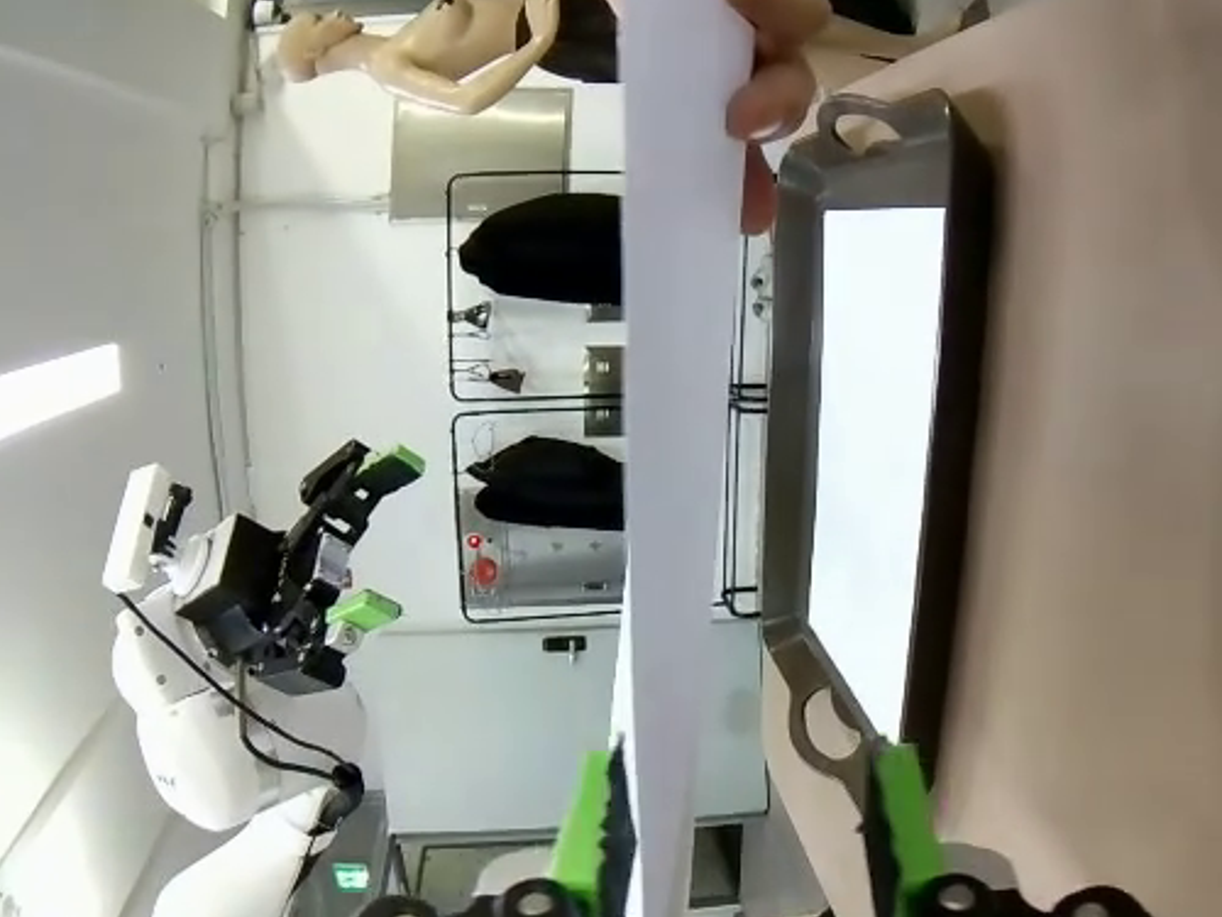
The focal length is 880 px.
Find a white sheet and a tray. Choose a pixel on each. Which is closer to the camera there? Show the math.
White sheet: at (883, 257), depth ≈ 48.7 cm
Tray: at (861, 580), depth ≈ 55.2 cm
Compare the depths: 48.7 < 55.2
Closer to the camera: white sheet
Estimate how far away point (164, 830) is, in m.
2.612
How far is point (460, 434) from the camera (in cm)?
392.0
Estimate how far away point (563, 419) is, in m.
3.997
